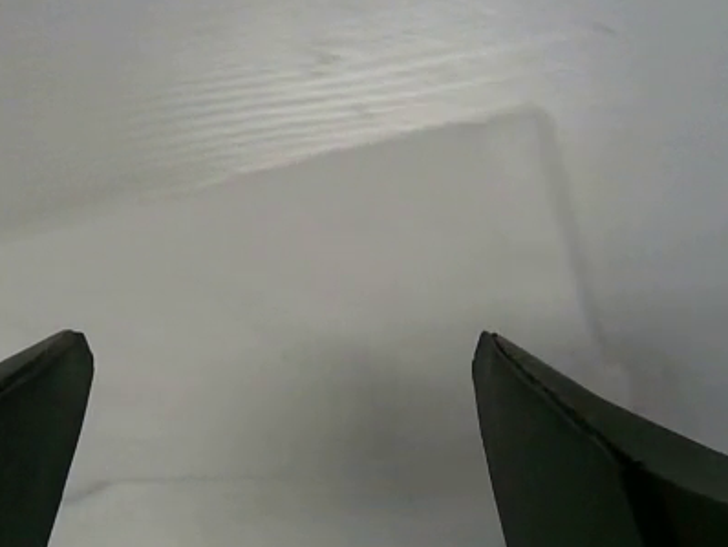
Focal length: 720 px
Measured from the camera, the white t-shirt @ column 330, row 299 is 25.5 centimetres away.
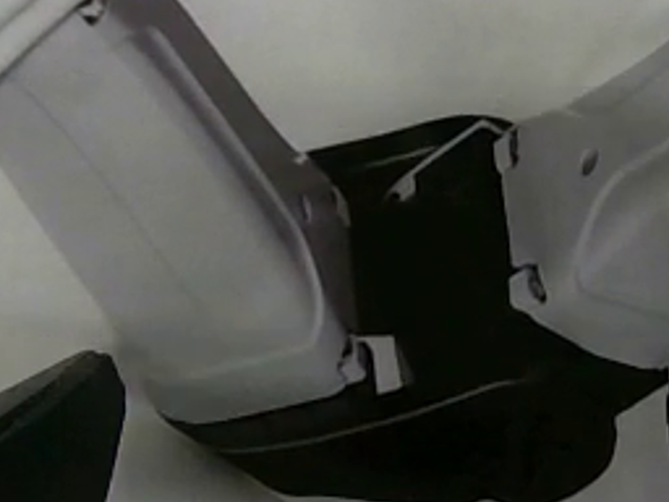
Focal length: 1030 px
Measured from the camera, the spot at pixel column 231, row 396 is 16.3 centimetres away.
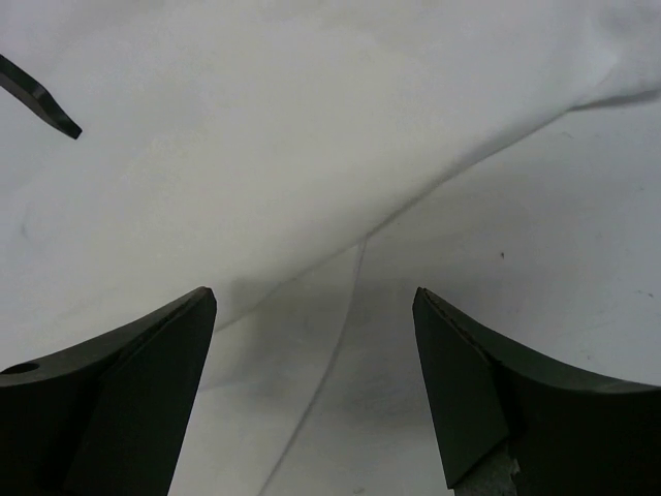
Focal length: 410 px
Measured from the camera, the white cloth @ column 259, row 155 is 17.0 centimetres away.
